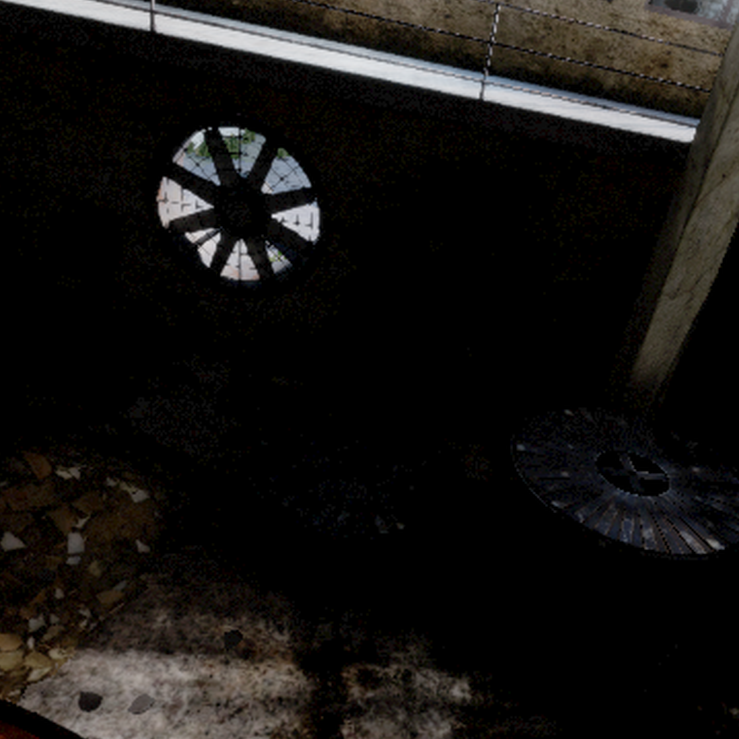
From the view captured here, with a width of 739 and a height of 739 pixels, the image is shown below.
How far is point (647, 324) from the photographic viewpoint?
5867 millimetres

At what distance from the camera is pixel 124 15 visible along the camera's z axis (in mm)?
6309

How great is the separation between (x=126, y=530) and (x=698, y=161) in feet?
19.5

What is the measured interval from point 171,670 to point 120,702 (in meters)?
0.42

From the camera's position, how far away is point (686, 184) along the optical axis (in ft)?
18.2

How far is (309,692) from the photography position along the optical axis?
5.06m

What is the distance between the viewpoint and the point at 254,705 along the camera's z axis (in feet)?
16.2

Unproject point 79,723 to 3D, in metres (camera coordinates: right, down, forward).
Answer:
(-2.05, 2.56, 4.74)

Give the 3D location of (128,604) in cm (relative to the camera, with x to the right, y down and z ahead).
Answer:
(-202, 204, 573)

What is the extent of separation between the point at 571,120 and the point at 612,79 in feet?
8.82

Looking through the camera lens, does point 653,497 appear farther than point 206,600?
No

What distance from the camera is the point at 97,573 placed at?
19.4ft

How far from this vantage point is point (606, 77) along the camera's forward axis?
25.6ft

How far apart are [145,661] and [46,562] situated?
122 centimetres

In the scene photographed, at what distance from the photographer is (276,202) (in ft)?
28.8

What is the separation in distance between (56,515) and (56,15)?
3.90 metres

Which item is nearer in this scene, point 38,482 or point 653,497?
point 653,497

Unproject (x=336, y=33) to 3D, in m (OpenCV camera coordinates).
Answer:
(-0.28, -3.57, 7.85)

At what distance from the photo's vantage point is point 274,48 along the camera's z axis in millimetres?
6204

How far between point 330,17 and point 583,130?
3414 millimetres

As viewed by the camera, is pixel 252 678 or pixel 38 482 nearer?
pixel 252 678
